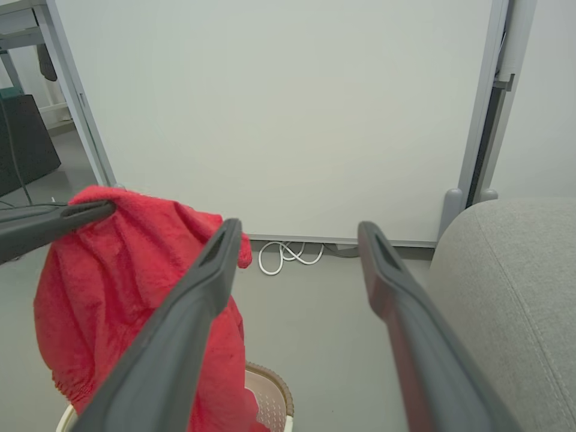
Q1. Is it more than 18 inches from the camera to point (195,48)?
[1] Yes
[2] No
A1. [1]

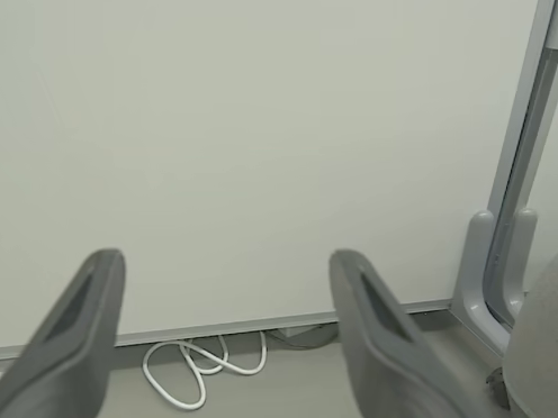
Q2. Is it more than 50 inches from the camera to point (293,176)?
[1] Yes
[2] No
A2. [2]

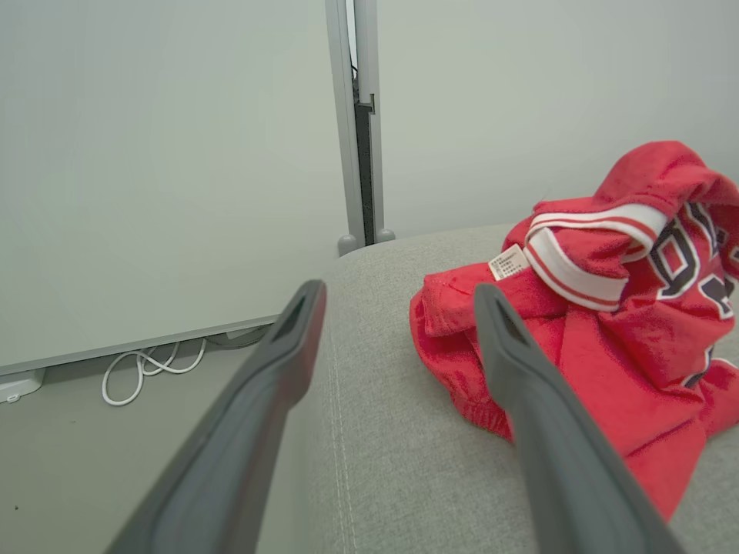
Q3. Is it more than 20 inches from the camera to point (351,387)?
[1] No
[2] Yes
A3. [1]

